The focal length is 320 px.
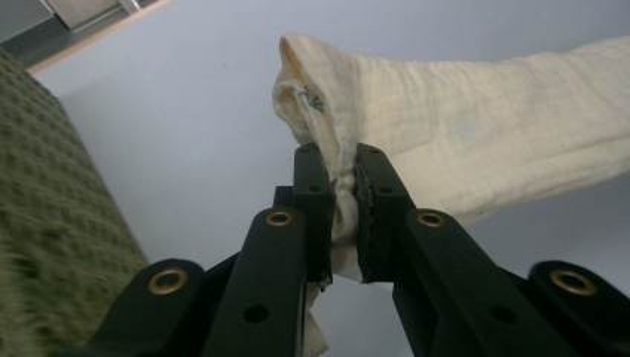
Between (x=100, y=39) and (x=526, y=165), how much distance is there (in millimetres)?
402

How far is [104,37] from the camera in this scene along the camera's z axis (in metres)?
0.338

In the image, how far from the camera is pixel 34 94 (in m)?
0.251

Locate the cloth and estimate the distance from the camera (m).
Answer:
(459, 127), 0.127 m

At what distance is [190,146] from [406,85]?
0.198m

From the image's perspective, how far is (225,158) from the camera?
26.0cm

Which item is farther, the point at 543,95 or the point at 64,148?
the point at 64,148

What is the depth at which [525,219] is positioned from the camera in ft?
0.725

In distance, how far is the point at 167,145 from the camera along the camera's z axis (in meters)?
0.270

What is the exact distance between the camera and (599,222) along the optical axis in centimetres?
21.7

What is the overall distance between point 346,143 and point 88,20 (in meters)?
1.737

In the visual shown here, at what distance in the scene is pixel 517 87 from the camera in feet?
0.465

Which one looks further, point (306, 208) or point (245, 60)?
point (245, 60)

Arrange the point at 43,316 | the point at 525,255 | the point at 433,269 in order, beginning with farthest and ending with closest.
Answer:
1. the point at 525,255
2. the point at 43,316
3. the point at 433,269

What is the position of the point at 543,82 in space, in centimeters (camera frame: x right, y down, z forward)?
(10.5, -4.4, 14.8)

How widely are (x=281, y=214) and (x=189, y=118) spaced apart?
0.237 m

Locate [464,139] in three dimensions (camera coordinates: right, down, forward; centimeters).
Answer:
(5.8, -1.5, 12.5)

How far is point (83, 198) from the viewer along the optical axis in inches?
7.90
